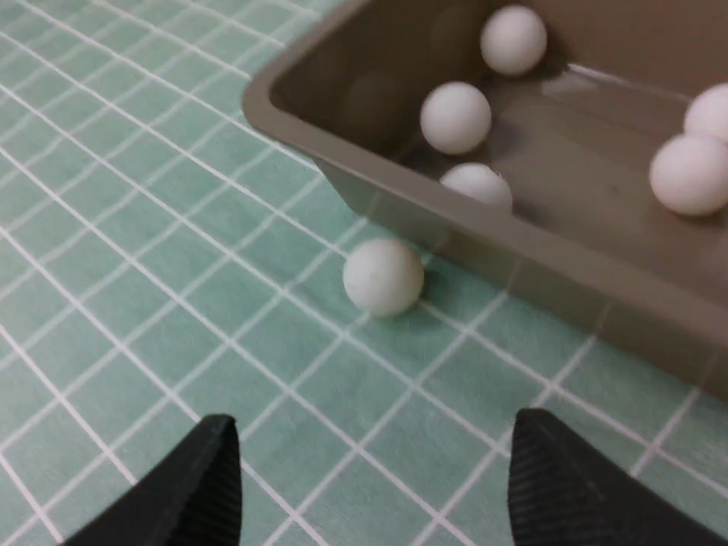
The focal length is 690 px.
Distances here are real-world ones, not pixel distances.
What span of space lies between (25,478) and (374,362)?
7.22 inches

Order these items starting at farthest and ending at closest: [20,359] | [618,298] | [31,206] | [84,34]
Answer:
[84,34] > [31,206] > [20,359] > [618,298]

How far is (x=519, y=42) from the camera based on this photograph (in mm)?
437

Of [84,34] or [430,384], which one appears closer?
[430,384]

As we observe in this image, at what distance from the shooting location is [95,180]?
0.484 m

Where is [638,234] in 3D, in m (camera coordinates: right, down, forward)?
(0.144, -0.020, 0.365)

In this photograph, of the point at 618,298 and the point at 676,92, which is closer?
the point at 618,298

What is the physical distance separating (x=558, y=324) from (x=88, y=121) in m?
0.391

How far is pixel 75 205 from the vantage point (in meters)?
0.471

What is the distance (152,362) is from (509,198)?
0.211 m

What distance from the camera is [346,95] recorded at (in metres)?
0.390

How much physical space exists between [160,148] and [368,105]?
6.86 inches

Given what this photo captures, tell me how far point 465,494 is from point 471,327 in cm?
8.7

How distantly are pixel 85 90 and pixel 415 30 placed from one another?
0.296m

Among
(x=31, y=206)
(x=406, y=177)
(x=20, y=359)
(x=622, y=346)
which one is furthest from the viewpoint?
(x=31, y=206)

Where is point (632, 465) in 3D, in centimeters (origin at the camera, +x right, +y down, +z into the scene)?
(11.3, 8.1, 29.2)

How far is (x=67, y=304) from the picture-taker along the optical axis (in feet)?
1.348

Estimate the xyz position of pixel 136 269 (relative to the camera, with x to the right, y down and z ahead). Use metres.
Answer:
(-0.139, -0.002, 0.419)

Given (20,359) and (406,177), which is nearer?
(406,177)

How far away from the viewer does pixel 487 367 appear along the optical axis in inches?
13.10

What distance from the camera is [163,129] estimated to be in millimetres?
509

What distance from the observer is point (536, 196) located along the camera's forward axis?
39.4 centimetres

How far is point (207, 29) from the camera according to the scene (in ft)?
1.937
